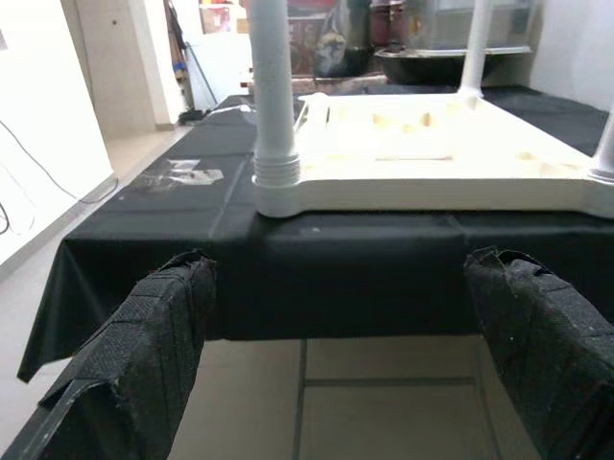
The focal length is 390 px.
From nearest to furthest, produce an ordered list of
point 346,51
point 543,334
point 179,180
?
point 543,334, point 179,180, point 346,51

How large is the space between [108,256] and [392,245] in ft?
0.811

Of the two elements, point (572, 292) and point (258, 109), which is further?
point (258, 109)

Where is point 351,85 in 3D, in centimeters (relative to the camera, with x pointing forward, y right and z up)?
(132.3, 14.8, 47.1)

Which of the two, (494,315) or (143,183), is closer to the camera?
(494,315)

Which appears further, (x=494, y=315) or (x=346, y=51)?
(x=346, y=51)

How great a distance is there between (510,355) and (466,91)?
73.5 cm

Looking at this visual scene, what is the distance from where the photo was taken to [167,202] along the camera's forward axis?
41.9 cm

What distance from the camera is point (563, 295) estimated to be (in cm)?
7.3

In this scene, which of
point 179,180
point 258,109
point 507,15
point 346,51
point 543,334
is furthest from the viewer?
point 346,51

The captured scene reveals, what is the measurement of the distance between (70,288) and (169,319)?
0.321m

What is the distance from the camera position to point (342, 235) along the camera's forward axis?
327 millimetres

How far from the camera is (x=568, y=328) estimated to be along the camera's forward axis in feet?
0.217

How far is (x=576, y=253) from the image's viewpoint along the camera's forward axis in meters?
0.319

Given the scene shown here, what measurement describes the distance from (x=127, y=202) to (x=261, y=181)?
185 millimetres

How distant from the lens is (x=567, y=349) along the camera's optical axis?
66 millimetres

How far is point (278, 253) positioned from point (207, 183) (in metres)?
0.186

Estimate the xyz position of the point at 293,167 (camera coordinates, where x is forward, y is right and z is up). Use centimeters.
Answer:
(33.1, -1.3, 4.8)

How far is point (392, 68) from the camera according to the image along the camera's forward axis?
1093 mm

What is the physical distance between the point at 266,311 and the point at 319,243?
7.3 cm

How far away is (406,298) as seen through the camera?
0.315 metres

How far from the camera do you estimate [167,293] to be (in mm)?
79

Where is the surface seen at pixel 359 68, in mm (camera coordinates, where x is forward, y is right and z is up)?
(1356, 178, 543)
